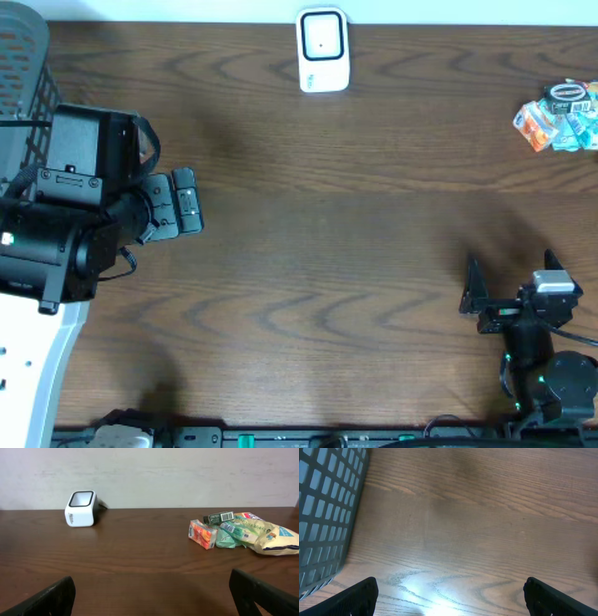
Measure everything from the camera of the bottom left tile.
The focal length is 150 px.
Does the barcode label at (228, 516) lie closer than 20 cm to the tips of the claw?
nope
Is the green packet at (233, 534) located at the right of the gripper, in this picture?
yep
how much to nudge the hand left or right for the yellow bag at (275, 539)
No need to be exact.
26 cm right
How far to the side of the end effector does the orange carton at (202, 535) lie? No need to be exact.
13 cm right
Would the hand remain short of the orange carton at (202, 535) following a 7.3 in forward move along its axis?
yep
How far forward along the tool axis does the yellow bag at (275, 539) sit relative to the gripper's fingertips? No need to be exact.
20 cm
